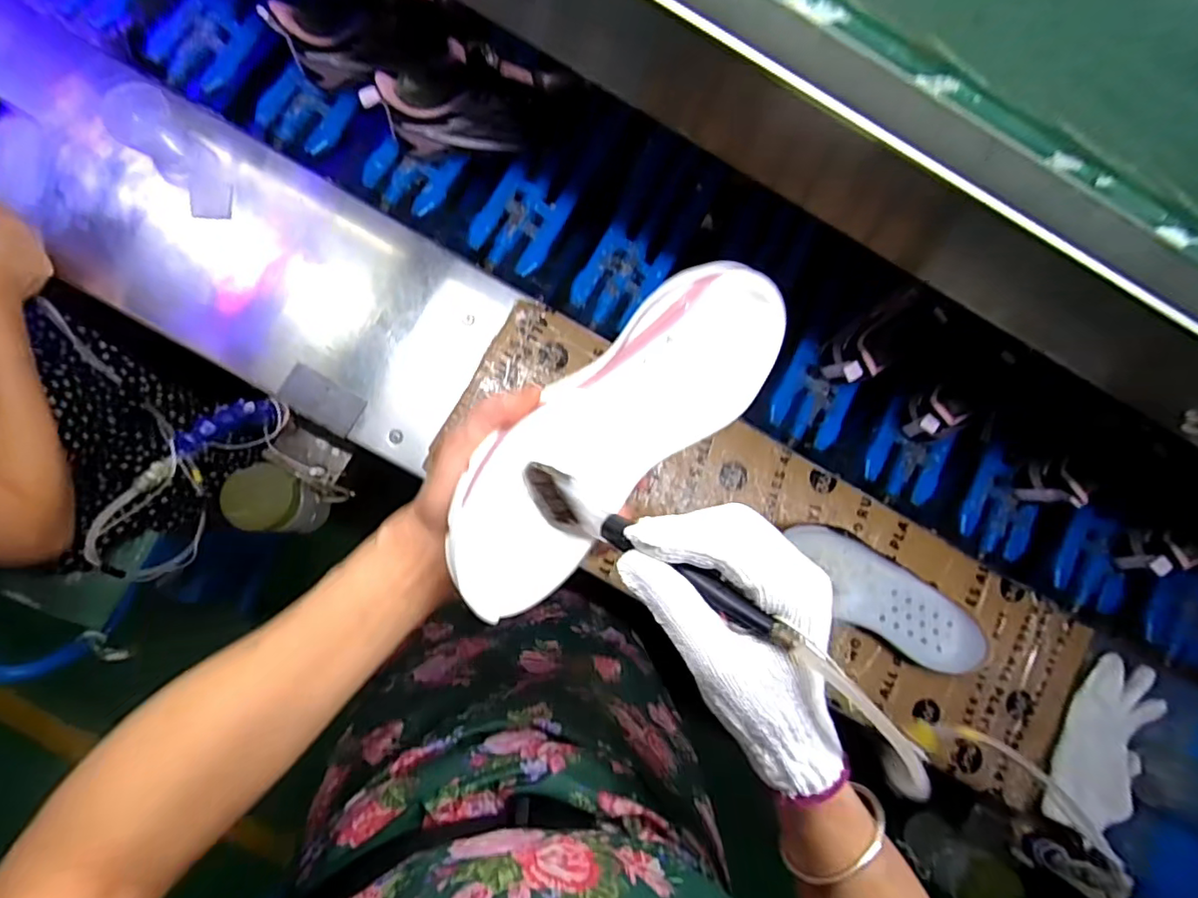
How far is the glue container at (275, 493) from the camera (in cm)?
64.9
